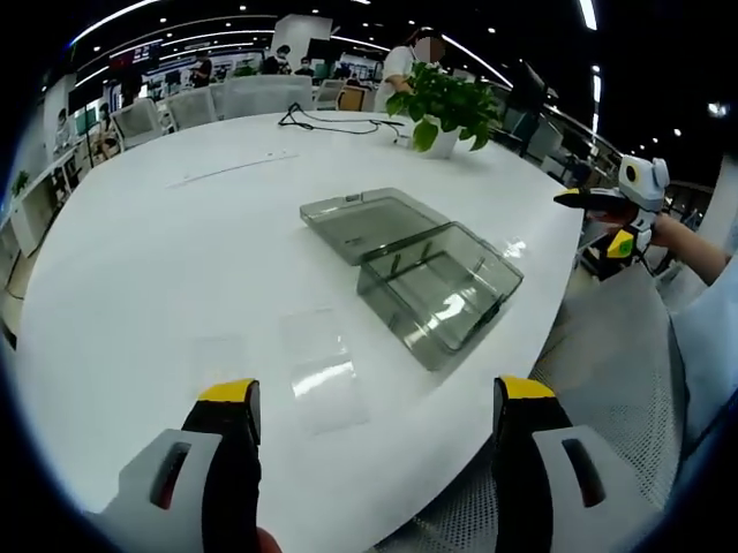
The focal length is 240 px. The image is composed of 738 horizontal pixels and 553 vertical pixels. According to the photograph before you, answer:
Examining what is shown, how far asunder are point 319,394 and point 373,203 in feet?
0.830

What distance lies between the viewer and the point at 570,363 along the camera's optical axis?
0.755 feet

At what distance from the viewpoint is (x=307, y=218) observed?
26.7cm

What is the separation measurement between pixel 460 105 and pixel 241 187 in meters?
0.578

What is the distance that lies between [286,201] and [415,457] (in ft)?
1.167

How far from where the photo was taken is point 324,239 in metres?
0.253

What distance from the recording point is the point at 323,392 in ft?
0.553

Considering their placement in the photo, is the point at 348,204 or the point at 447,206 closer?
the point at 348,204

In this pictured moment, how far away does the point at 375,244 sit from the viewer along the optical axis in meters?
0.257

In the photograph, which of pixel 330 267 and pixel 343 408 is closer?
pixel 343 408

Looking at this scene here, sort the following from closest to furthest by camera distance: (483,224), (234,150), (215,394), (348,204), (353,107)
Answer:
(215,394) < (348,204) < (483,224) < (234,150) < (353,107)

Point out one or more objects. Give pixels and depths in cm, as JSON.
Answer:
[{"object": "box", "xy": [438, 289], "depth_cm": 27.1}]

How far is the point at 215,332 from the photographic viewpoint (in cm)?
17.7

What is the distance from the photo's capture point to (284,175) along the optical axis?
39.6cm

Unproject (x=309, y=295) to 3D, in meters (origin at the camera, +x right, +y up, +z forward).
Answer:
(-0.064, -0.020, 0.229)

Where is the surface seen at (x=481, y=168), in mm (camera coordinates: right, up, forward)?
(373, 374, 740)

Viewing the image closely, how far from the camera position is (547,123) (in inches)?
143.17

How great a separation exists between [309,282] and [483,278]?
0.212m
